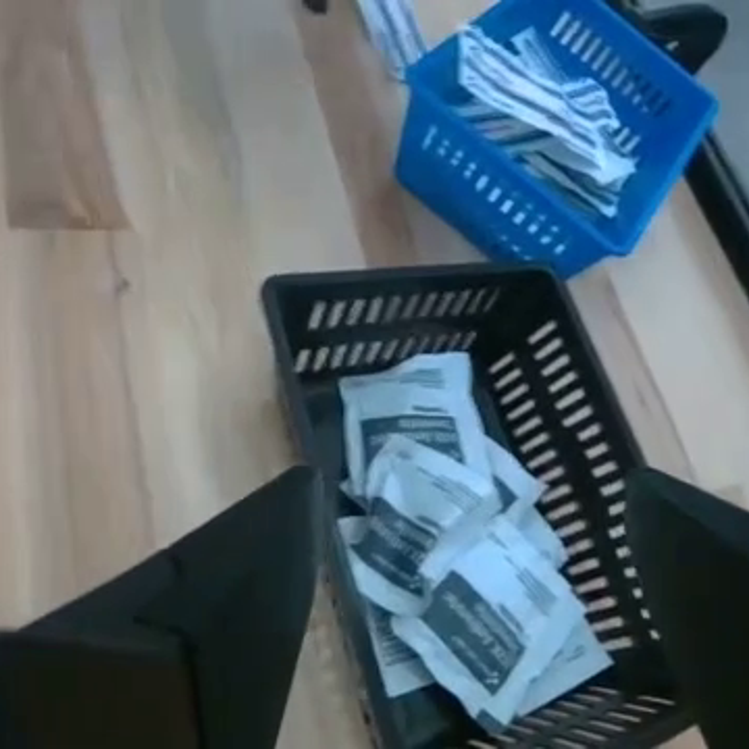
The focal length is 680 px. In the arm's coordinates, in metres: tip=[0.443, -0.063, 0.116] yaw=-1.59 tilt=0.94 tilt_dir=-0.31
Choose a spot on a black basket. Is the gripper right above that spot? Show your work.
Black basket: at (360, 319)
Spot straight below the gripper: (348, 586)
Error right in the image ≈ 0.004 m
Error up in the image ≈ 0.091 m
Image right, in the arm's axes = (cos(yaw), sin(yaw)) = (cos(-1.59), sin(-1.59)) = (-0.019, -1.000)
Image up, in the arm's axes = (-sin(yaw), cos(yaw)) = (1.000, -0.019)
Move = error right × image right + error up × image up = 0.004 × (-0.019, -1.000) + 0.091 × (1.000, -0.019) = (0.091, -0.006) m
Target = tip + move = (0.443, -0.063) + (0.091, -0.006) = (0.534, -0.069) m
Distance to move = √(0.091² + (-0.006)²) = 0.091 m
Lined up (within 0.02 m)? 0.091 ≥ 0.02, so no
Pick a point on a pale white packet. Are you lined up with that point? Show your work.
Pale white packet: at (412, 402)
Spot straight below the gripper: (348, 586)
Error right in the image ≈ 0.032 m
Error up in the image ≈ 0.076 m
Image right, in the arm's axes = (cos(yaw), sin(yaw)) = (cos(-1.59), sin(-1.59)) = (-0.019, -1.000)
Image up, in the arm's axes = (-sin(yaw), cos(yaw)) = (1.000, -0.019)
Move = error right × image right + error up × image up = 0.032 × (-0.019, -1.000) + 0.076 × (1.000, -0.019) = (0.075, -0.033) m
Target = tip + move = (0.443, -0.063) + (0.075, -0.033) = (0.518, -0.096) m
Distance to move = √(0.075² + (-0.033)²) = 0.082 m
Lined up (within 0.02 m)? 0.082 ≥ 0.02, so no
